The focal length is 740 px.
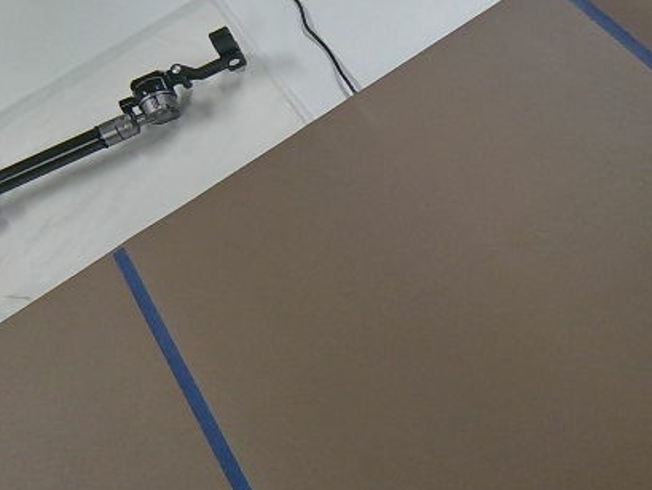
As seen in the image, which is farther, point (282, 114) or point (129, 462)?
point (282, 114)

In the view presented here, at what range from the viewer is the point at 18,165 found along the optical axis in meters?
0.74

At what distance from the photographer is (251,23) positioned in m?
0.79

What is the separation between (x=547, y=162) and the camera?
513mm

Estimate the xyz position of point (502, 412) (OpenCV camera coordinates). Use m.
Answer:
(0.108, 0.102, 0.446)

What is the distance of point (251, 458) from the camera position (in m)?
0.47

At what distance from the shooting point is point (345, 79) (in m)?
0.72

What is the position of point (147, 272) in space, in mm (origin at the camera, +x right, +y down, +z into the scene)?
(-129, 20, 556)

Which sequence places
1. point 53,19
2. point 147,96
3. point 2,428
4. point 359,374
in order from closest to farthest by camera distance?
point 359,374 → point 2,428 → point 147,96 → point 53,19

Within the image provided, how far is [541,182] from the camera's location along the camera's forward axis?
507 millimetres

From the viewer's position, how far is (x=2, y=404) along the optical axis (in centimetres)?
53.7

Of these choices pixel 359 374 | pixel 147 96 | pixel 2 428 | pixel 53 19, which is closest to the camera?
pixel 359 374

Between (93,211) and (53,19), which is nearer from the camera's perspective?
(93,211)

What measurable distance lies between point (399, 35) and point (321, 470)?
0.45m

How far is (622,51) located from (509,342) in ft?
0.80

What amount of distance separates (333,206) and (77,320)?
0.659ft

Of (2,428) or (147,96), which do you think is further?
(147,96)

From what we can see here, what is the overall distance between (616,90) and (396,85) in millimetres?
165

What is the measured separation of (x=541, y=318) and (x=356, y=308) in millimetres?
122

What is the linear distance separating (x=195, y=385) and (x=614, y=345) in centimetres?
27.3

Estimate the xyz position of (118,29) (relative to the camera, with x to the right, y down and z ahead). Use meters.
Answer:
(-0.224, -0.235, 0.829)

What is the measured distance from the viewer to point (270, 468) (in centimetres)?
46.9

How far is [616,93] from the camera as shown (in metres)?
0.52
